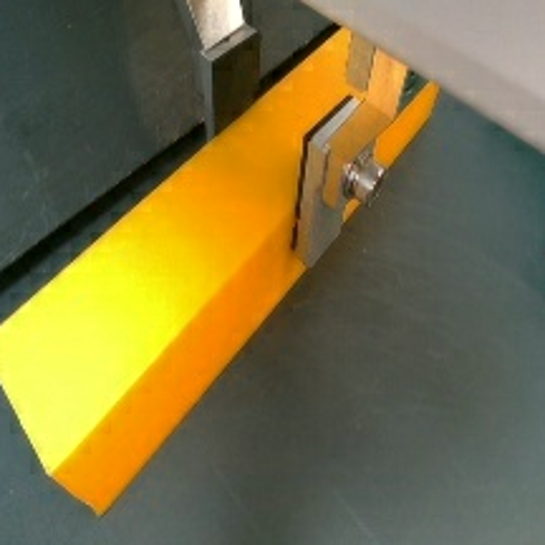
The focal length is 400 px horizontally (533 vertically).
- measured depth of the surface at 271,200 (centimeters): 12.6
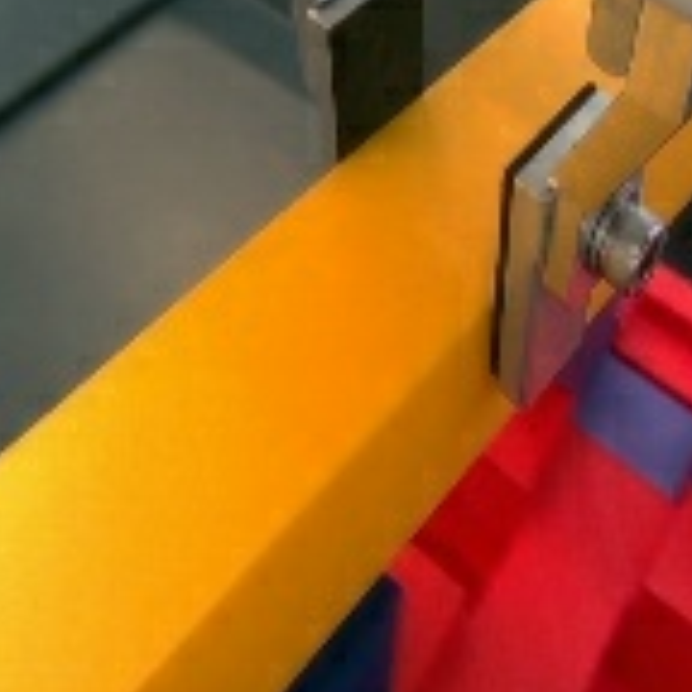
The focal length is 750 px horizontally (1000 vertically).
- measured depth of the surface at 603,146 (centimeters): 10.8
